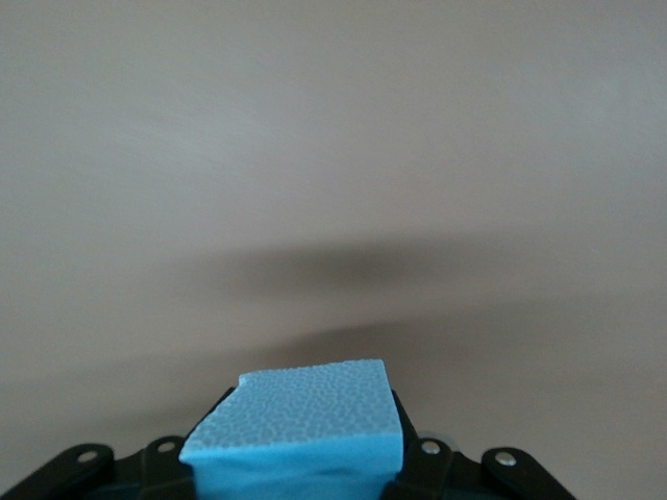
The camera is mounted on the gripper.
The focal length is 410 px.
Calculate the distance from pixel column 309, row 364 to the blue block at pixel column 303, row 429. In metres, please. -> 0.153 m
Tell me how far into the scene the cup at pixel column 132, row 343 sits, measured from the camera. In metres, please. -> cup not visible
what's the real distance pixel column 625, row 433 to pixel column 574, row 184
In metres, please. -> 0.190 m
